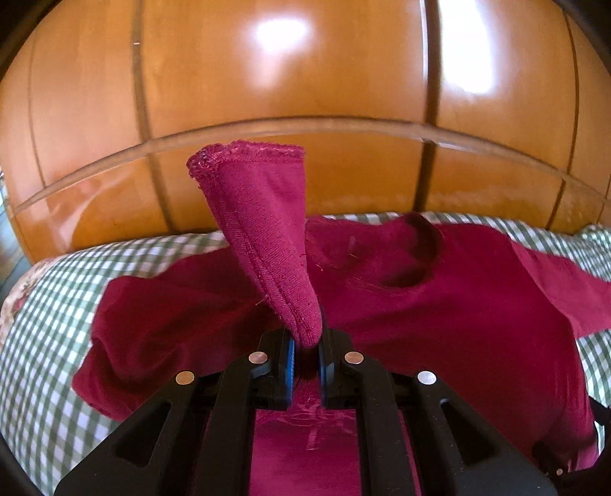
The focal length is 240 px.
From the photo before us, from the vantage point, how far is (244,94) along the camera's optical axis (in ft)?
0.737

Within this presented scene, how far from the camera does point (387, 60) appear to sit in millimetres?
196

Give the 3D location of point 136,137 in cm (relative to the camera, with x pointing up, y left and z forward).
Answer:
(16.7, 24.1, 23.9)

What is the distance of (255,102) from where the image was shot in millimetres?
232

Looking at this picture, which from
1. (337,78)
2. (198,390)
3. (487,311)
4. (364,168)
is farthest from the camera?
(364,168)

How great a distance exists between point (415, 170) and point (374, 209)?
0.266 feet

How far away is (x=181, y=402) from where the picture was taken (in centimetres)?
5.2

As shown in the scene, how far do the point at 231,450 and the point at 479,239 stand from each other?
295 mm

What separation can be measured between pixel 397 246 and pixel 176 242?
0.876 ft

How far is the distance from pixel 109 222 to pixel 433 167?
1.778 ft

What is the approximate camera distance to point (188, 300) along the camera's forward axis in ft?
0.597

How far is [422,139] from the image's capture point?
25.5cm

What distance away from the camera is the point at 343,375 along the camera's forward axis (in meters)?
0.071

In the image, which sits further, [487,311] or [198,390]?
[487,311]

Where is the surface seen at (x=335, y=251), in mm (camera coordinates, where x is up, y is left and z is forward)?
(3, -29, 230)

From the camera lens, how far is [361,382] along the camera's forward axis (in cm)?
6.4

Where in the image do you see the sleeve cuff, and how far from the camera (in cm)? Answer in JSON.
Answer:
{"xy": [264, 214], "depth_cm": 7.1}

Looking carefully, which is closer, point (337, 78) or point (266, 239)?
point (266, 239)
